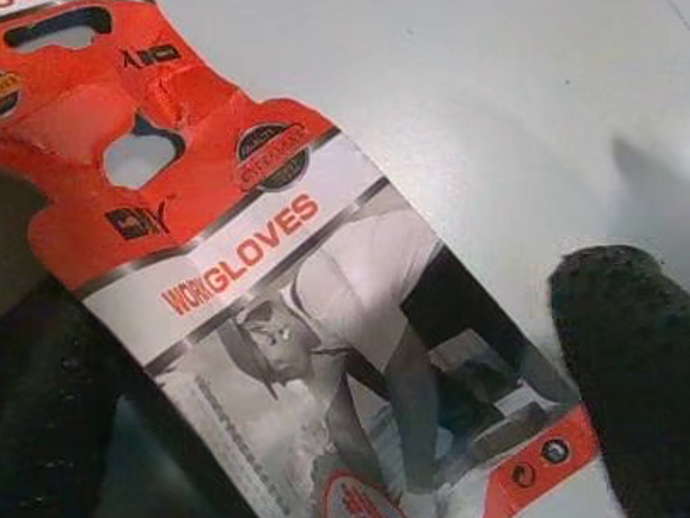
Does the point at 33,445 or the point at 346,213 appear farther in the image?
the point at 346,213

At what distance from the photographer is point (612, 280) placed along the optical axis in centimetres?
9.2

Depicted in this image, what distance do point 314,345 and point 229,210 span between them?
0.02m

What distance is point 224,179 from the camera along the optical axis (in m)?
0.10

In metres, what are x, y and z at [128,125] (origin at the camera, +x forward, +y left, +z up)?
(0.097, 0.031, 0.019)

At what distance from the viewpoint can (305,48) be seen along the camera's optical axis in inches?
5.10

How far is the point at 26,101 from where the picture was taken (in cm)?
9.0

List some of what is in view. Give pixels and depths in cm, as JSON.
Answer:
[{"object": "red cardboard glove label", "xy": [247, 290], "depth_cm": 9.6}]

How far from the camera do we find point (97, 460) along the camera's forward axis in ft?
0.25

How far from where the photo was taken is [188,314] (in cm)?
8.6

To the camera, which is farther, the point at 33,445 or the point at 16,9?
the point at 16,9

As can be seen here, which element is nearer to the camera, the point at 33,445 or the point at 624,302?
the point at 33,445

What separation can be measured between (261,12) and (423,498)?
8.8 cm

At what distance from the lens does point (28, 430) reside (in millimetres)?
65

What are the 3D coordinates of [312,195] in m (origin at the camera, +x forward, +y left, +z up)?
(0.106, 0.005, 0.010)

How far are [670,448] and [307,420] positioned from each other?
0.144 ft

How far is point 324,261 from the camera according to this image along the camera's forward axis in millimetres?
104
